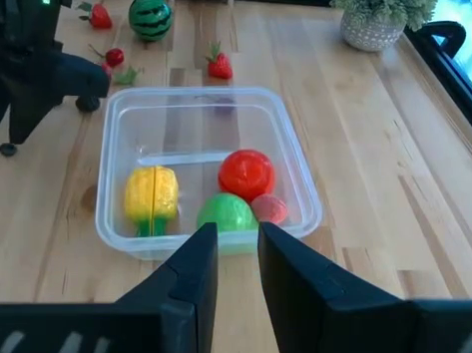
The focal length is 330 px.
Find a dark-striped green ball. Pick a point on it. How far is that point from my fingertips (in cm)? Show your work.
Where the fingertips would meet: at (242, 237), depth ≈ 10.9 cm
Dark-striped green ball: at (156, 21), depth ≈ 43.3 cm
Forward = object depth − fingertip depth = 43.3 − 10.9 = 32.4 cm
Right of the fingertips ≈ -8.4 cm
Down from the fingertips ≈ -23.4 cm
Distance = √(forward² + right² + down²) = √(32.4² + (-8.4)² + (-23.4)²) = 40.8 cm
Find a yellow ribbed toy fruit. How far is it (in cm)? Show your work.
Location: (151, 199)
Edge pixels: (125, 200), (177, 200)
Size in pixels = 177 − 125 = 52 px
Physical size ≈ 4.4 cm
Depth = focal length × physical size / size in pixels = 330 × 4.4 / 52 = 27.9 cm
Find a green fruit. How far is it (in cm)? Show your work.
Location: (227, 210)
Edge pixels: (199, 212), (251, 212)
Size in pixels = 251 − 199 = 52 px
Physical size ≈ 4.4 cm
Depth = focal length × physical size / size in pixels = 330 × 4.4 / 52 = 27.9 cm
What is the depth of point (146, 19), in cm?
43.0
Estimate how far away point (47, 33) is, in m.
0.249
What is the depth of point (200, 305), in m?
0.063
